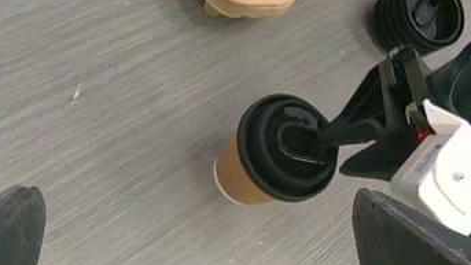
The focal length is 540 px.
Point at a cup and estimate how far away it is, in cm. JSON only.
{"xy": [272, 161], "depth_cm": 41.2}
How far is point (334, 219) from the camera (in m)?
0.54
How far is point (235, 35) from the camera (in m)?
0.57
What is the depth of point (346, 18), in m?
0.64
